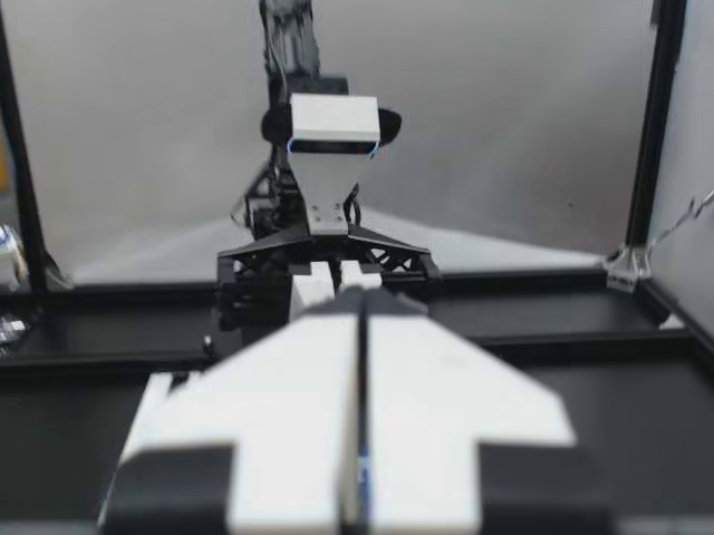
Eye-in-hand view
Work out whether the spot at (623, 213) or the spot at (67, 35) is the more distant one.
the spot at (623, 213)

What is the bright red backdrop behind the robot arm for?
The backdrop is pale grey, not red.

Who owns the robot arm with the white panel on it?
The photo can't tell me who owns it.

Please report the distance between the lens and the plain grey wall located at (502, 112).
0.894 metres

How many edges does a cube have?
Twelve edges.

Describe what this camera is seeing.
Large, blurry white and black gripper jaws fill the lower middle of the view. Beyond them, a black robot arm with a white panel and another gripper hangs down in front of a pale grey backdrop. Black frame bars and dark surfaces surround it, with a few unclear objects at the left edge.

